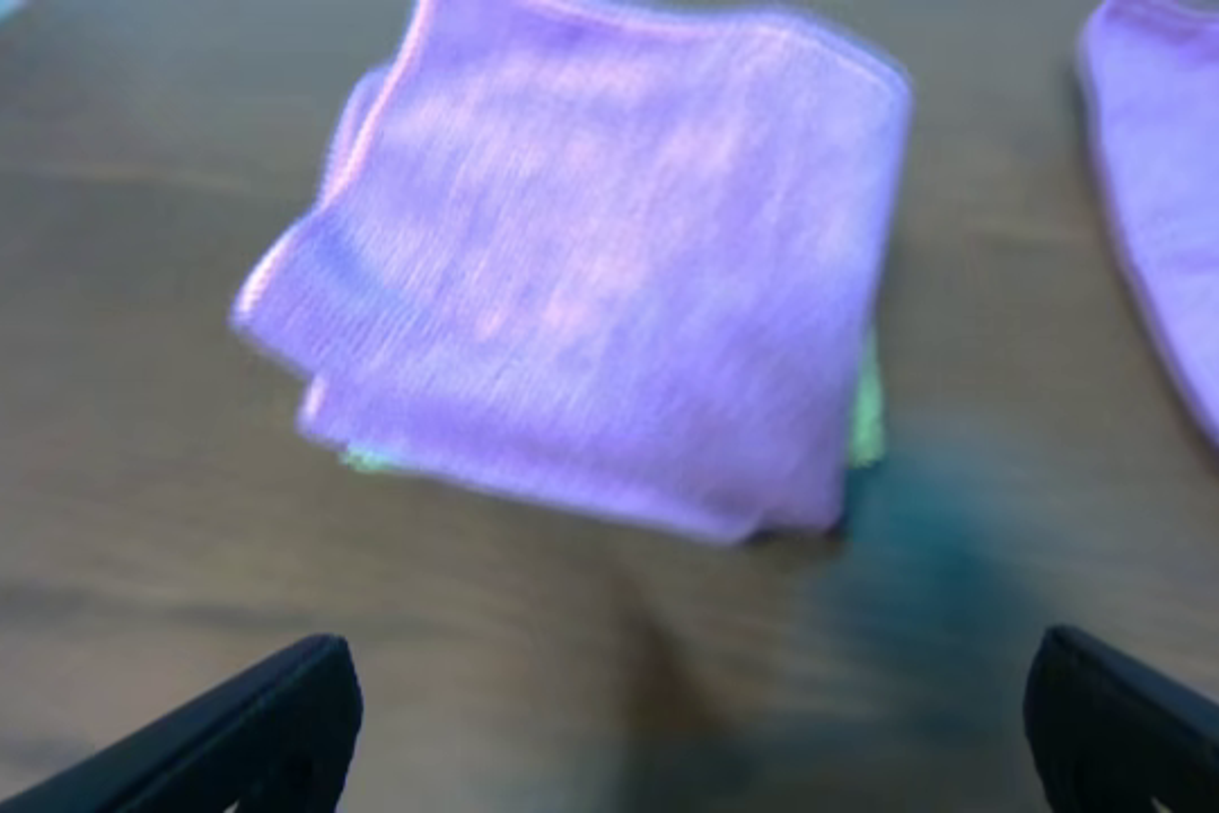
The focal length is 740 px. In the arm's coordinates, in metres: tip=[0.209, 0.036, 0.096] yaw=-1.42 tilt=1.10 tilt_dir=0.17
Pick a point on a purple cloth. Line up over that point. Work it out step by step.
Purple cloth: at (560, 294)
Where the gripper would land: (684, 803)
Offset right in the picture ≈ -0.028 m
Offset up in the picture ≈ 0.099 m
Picture right, in the arm's axes = (cos(yaw), sin(yaw)) = (cos(-1.42), sin(-1.42)) = (0.150, -0.989)
Picture up, in the arm's axes = (-sin(yaw), cos(yaw)) = (0.989, 0.150)
Move = offset right × picture right + offset up × picture up = -0.028 × (0.150, -0.989) + 0.099 × (0.989, 0.150) = (0.094, 0.043) m
Target = tip + move = (0.209, 0.036) + (0.094, 0.043) = (0.303, 0.079) m
Length of the move = √(0.094² + 0.043²) = 0.103 m
Lined up to begin with (within 0.02 m)? 0.103 ≥ 0.02, so no
